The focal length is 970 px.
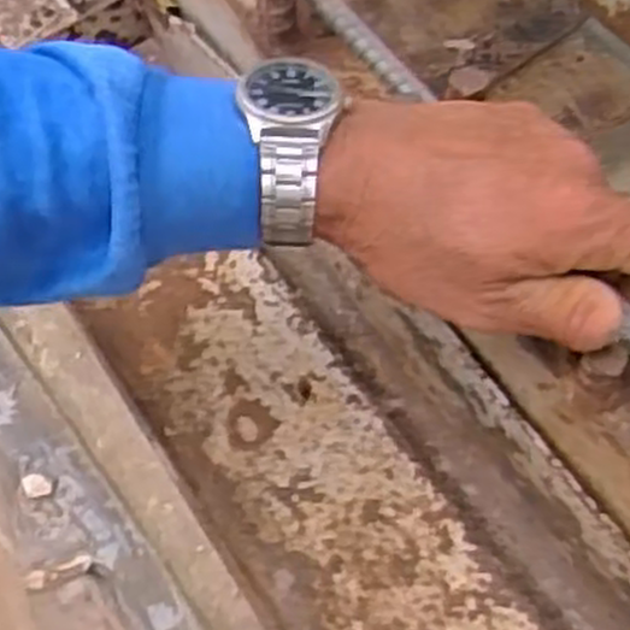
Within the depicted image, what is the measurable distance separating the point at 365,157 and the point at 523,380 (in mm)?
125

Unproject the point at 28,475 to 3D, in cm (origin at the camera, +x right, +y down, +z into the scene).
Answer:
(-43.0, 23.9, 152.4)

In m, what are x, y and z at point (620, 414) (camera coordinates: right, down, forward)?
(0.116, 0.038, 0.363)

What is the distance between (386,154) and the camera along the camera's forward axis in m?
0.332

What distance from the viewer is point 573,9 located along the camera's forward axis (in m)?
1.139

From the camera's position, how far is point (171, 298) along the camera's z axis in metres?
0.507

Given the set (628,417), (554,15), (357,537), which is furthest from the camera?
(554,15)

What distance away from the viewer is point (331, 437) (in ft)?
1.514

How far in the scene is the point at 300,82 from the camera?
0.335 meters

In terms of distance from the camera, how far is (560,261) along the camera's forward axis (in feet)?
1.065

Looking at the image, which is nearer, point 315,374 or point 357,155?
point 357,155

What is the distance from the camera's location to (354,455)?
45.7 centimetres

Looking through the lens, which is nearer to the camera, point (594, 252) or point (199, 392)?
point (594, 252)

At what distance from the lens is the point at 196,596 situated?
1286mm

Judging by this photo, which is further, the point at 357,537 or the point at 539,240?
the point at 357,537

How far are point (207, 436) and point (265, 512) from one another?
4.7 centimetres

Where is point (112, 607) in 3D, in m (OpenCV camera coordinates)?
(-0.280, 0.406, 1.414)

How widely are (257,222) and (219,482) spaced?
0.540ft

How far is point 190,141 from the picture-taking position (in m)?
0.325

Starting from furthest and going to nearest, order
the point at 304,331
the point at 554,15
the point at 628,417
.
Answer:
the point at 554,15
the point at 304,331
the point at 628,417

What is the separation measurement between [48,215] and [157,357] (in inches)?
6.97

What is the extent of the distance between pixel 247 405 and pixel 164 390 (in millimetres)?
43

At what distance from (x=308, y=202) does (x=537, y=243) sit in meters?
0.079
